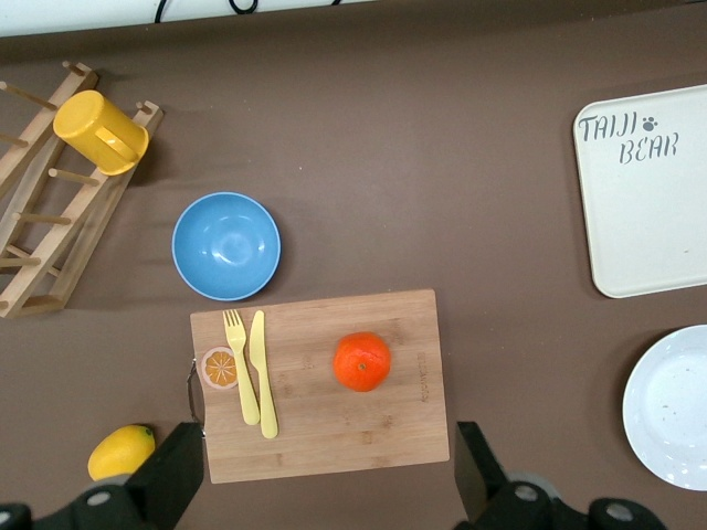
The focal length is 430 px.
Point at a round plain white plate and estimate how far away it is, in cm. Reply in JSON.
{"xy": [673, 411], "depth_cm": 59.1}
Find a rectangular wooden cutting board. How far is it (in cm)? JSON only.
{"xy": [320, 443], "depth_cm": 58.4}
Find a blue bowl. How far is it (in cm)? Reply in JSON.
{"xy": [225, 246], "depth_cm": 57.2}
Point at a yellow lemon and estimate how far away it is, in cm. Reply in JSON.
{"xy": [122, 449], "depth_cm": 54.7}
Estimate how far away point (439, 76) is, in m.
0.576
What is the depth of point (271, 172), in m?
0.581
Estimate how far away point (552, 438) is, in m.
0.596
